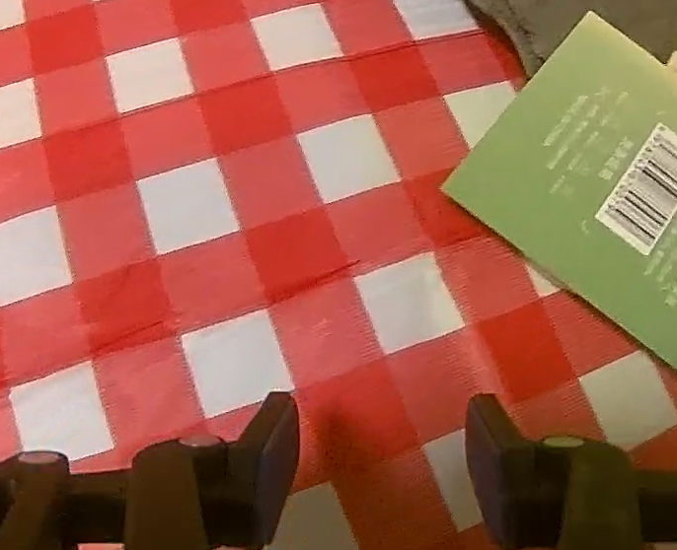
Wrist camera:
Identify the one closer to the camera: the surface at (175,473) or the surface at (192,86). Answer: the surface at (175,473)
Tell me the distance from the viewpoint to the surface at (608,155). No need to be exact. Answer: about 23 cm
At what distance from the camera does the surface at (404,285) appear? No need to be exact. Answer: about 22 cm
Checking: how far is the surface at (278,177) from my camera right now? No need to be exact. Answer: about 23 cm
